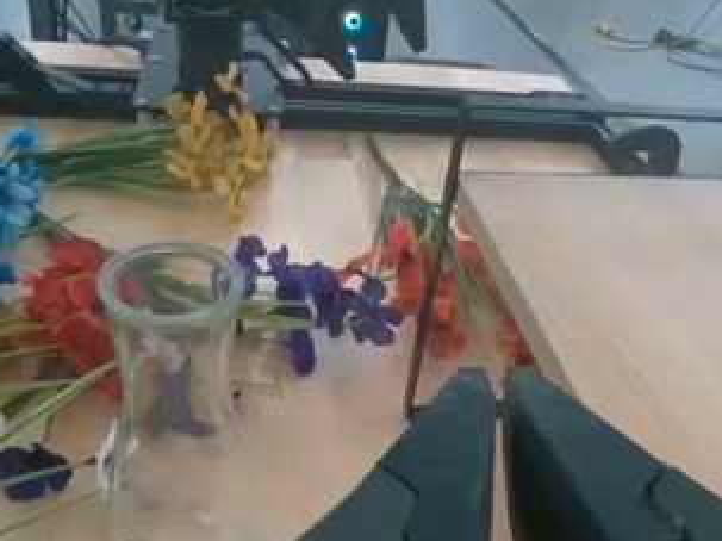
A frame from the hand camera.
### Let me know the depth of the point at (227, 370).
27 cm

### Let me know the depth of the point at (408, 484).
7 cm

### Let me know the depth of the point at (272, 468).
38 cm

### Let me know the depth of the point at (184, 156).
59 cm

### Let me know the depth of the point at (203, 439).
28 cm

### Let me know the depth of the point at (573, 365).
23 cm

